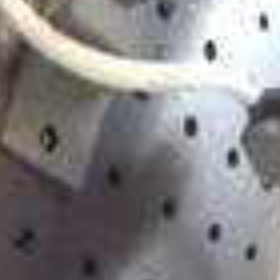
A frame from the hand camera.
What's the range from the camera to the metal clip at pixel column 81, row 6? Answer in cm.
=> 10.4 cm
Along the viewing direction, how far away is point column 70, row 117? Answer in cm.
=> 12.9 cm
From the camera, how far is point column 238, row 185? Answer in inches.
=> 6.8 in
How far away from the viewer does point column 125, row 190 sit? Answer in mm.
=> 144 mm
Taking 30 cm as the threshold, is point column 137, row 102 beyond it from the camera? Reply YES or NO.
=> NO
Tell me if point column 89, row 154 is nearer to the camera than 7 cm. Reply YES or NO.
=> NO
